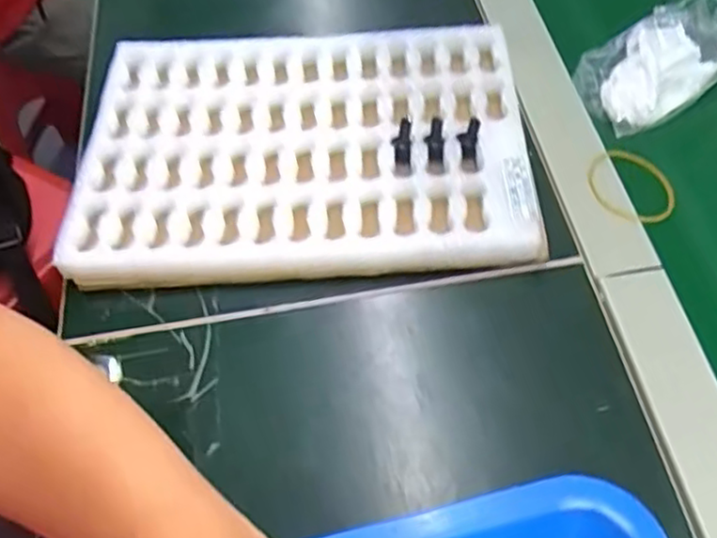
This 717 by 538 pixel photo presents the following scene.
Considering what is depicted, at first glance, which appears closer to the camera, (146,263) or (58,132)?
(146,263)

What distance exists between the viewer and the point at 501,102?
44.4 centimetres

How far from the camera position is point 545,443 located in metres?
0.34

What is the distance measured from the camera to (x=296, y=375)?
0.37 metres

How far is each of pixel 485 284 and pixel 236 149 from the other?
0.580 feet

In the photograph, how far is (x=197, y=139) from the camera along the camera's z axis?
44.0 cm

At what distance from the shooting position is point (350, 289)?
393 mm

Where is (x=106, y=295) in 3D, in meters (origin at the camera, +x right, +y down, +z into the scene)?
(-0.146, 0.016, 0.406)

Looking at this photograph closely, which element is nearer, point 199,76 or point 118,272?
point 118,272

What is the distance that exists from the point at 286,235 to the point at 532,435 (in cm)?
17.1

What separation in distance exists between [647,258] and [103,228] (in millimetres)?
317

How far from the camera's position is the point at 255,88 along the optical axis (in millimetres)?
464

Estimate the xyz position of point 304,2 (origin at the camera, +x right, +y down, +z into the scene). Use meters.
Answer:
(-0.044, -0.221, 0.573)

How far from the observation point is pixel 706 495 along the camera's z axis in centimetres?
33.9

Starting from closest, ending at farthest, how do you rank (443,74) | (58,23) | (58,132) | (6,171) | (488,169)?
(488,169) → (443,74) → (6,171) → (58,23) → (58,132)

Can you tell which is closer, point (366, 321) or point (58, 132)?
point (366, 321)

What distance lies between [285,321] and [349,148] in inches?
4.42

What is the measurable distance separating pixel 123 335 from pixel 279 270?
9.3 centimetres

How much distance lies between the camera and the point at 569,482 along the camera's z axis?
0.29 meters

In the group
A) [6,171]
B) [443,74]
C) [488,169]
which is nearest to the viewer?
[488,169]

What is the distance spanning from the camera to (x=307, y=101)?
458mm

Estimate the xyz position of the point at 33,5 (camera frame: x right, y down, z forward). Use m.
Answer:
(-0.406, -0.329, 0.875)

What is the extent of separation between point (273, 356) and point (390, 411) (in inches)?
2.80
